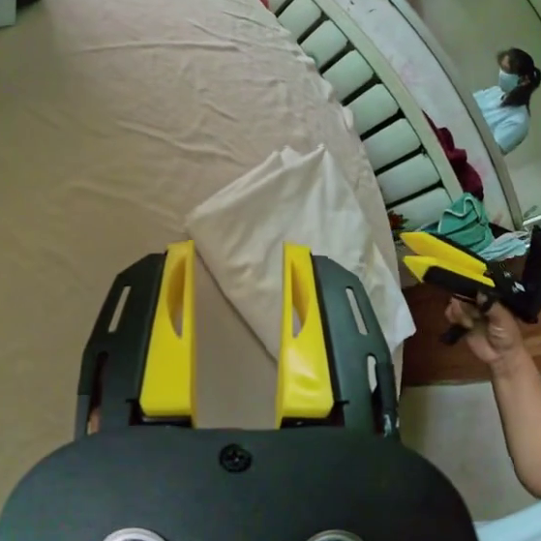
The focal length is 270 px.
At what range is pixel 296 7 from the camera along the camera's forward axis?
676 millimetres

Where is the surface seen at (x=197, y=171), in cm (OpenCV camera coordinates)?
(-6.9, -9.5, 24.5)

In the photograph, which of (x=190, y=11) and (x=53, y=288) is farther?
(x=190, y=11)

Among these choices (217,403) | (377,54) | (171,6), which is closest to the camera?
(217,403)

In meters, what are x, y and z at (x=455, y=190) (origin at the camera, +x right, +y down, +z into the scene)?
(0.579, -0.233, 0.718)

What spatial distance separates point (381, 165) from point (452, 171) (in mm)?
239

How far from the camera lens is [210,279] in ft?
0.76

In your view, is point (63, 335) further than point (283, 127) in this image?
No

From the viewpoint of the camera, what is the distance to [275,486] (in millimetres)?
45

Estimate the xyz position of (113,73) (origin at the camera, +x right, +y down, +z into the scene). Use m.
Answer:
(-0.168, -0.215, 0.215)

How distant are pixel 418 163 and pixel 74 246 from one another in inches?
35.68

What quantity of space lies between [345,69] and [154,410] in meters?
0.98

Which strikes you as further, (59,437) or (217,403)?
(217,403)

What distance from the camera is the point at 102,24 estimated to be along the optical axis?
216 mm

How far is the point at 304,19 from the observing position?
2.286ft

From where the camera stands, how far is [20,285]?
139 millimetres

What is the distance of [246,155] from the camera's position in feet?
0.95

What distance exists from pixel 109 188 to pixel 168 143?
7.8 cm

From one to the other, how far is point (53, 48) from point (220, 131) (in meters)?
0.23

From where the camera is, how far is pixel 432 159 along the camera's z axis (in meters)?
0.71

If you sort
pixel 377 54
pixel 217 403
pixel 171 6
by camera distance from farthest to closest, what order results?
pixel 377 54, pixel 171 6, pixel 217 403

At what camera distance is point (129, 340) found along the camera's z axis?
0.07 meters

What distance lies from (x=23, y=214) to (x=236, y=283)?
18.5 cm
